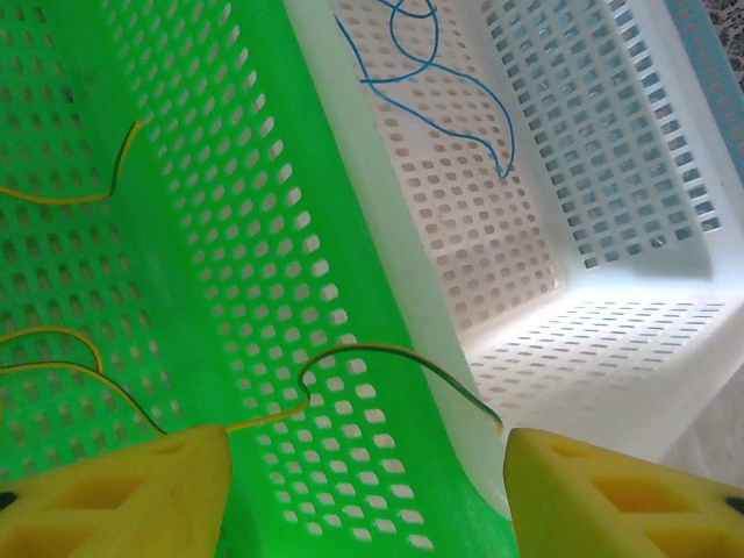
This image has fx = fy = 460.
approach-axis distance from the gripper tips to the green basket at 210,174: 85 millimetres
